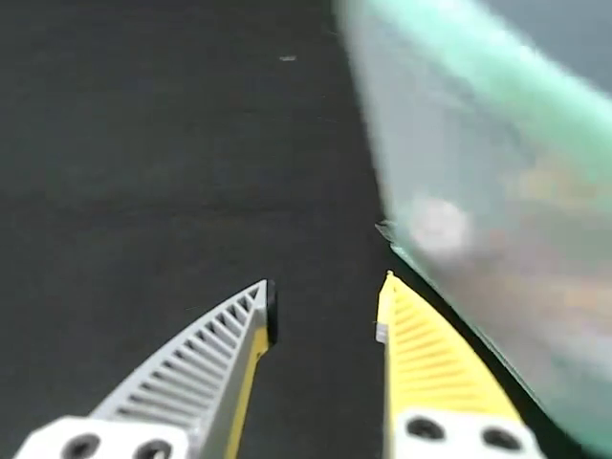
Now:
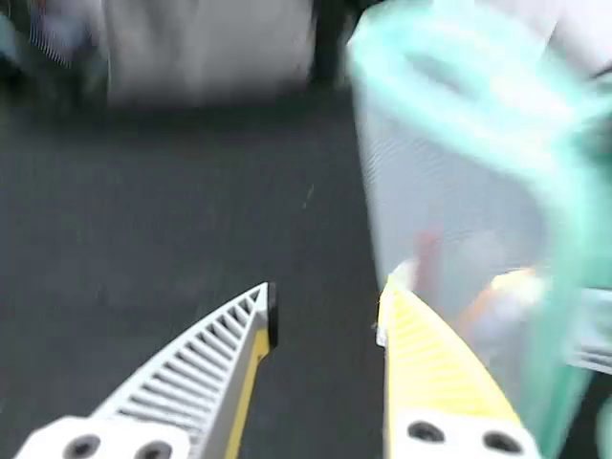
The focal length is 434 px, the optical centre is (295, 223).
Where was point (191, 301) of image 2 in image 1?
[165, 199]
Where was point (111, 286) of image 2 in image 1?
[64, 176]
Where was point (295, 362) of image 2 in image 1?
[293, 278]
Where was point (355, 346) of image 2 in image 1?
[363, 259]
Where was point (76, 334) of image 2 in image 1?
[31, 237]
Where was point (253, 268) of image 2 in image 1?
[240, 155]
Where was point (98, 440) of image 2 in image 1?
on the gripper
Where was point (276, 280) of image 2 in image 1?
[269, 173]
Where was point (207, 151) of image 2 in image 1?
out of view
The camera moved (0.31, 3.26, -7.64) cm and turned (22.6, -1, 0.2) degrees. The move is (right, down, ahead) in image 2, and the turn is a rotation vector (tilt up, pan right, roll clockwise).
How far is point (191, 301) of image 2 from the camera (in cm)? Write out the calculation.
Same point in image 1: (165, 199)
Lens distortion: small
Corrected for the turn = (165, 199) rotated by (-22.6, 1, -0.2) degrees = (166, 376)
Disparity in y = 376 - 301 = 75 px
Pixels from centre = 376 - 223 = 153 px
Depth = (focal length · move down - pixels from centre · move ahead) / disparity = (434 · 3.26 - 153 · (-7.64)) / 75 = (1414.84 - (-1168.92)) / 75 = 2583.76 / 75 = 34.5 cm
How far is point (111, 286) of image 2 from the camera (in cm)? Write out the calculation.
Same point in image 1: (64, 176)
Lens distortion: small
Corrected for the turn = (64, 176) rotated by (-22.6, 1, -0.2) degrees = (66, 351)
Disparity in y = 351 - 286 = 65 px
Pixels from centre = 351 - 223 = 128 px
Depth = (focal length · move down - pixels from centre · move ahead) / disparity = (434 · 3.26 - 128 · (-7.64)) / 65 = (1414.84 - (-977.92)) / 65 = 2392.76 / 65 = 36.8 cm
